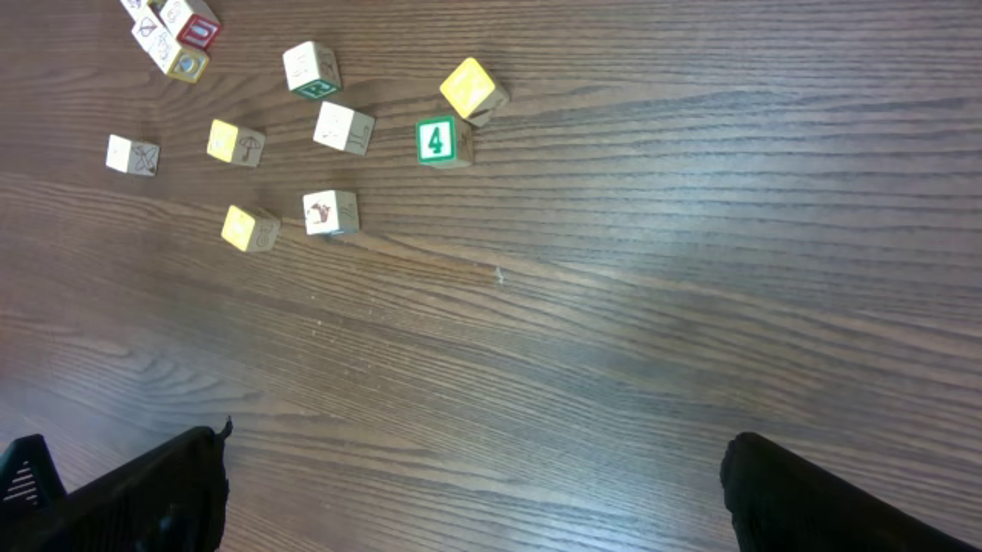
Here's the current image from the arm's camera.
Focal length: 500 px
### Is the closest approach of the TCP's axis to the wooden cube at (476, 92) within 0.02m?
No.

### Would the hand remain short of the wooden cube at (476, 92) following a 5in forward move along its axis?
Yes.

